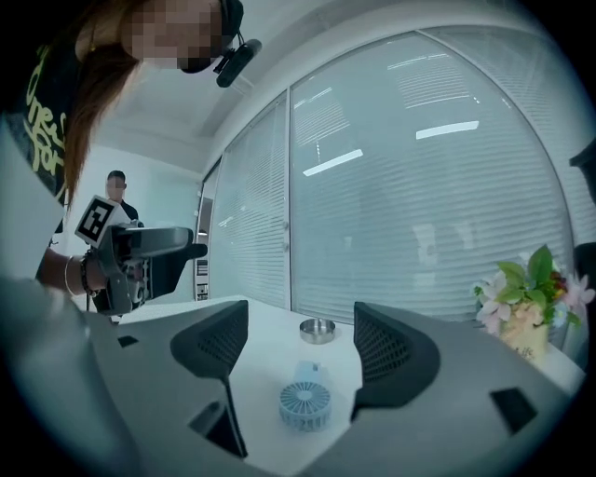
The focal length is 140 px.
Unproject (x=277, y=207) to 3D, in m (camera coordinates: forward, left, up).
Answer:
(0.695, 0.109, 0.145)

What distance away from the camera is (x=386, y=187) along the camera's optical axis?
1.308 ft

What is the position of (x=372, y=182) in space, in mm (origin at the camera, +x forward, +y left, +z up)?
(428, -248, 182)

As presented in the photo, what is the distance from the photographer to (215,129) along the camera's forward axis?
2123 mm

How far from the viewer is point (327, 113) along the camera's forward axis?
1.881 feet

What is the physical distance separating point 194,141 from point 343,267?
10.631ft

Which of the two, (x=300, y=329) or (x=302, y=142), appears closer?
(x=300, y=329)

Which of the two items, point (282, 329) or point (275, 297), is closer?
point (282, 329)

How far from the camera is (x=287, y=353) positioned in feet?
0.893

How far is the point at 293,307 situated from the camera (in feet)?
1.837

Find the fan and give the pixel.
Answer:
(305,401)

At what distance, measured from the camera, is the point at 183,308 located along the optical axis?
0.468 metres

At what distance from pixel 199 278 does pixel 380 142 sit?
2549mm

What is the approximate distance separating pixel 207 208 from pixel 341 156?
2.166 m

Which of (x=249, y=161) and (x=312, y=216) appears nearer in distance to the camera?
(x=312, y=216)

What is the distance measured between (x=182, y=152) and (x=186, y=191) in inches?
31.39

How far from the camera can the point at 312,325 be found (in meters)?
0.384

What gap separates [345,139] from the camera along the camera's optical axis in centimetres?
50.5
